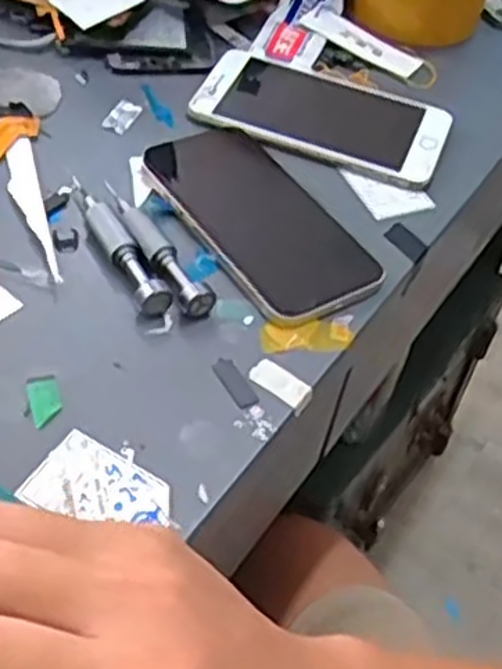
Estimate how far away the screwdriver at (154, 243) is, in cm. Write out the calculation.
Opposite edges: (105, 183), (213, 309)
Real size across the line of sight ≈ 8.6 cm
Size in pixels = sqrt((213 - 105)^2 + (309 - 183)^2) = 166 px
Focal length ≈ 880 px
Depth = focal length * real size / size in pixels = 880 * 8.6 / 166 = 45.6 cm
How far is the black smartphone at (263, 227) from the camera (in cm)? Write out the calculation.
Opposite edges: (170, 141), (340, 310)
Real size across the line of sight ≈ 13.1 cm
Size in pixels = sqrt((340 - 170)^2 + (310 - 141)^2) = 240 px
Depth = focal length * real size / size in pixels = 880 * 13.1 / 240 = 48.0 cm
